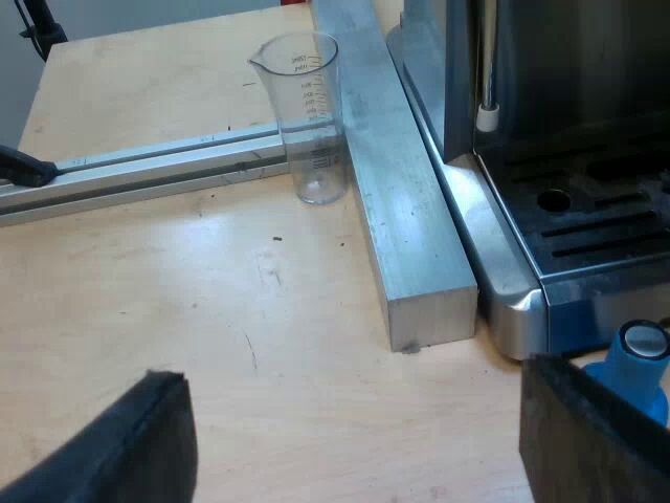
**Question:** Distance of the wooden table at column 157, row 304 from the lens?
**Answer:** approx. 43.2 cm

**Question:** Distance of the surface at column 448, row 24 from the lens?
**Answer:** approx. 35.6 cm

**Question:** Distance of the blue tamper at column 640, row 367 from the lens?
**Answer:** approx. 29.0 cm

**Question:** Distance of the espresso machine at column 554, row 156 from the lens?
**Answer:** approx. 40.0 cm

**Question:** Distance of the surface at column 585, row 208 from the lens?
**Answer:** approx. 36.9 cm

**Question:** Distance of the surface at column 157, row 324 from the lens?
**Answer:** approx. 42.1 cm

